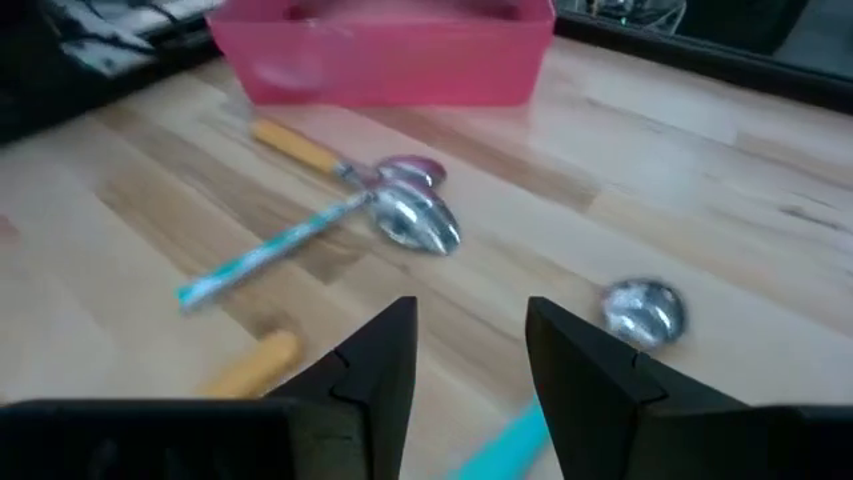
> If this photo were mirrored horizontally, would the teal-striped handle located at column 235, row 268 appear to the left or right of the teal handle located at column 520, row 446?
right
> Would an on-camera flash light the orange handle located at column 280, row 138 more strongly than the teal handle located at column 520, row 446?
no
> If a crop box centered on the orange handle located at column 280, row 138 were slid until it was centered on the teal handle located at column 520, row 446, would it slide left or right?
right
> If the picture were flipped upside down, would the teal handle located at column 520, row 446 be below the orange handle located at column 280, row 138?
no
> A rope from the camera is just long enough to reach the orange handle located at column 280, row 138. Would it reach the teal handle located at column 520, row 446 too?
yes
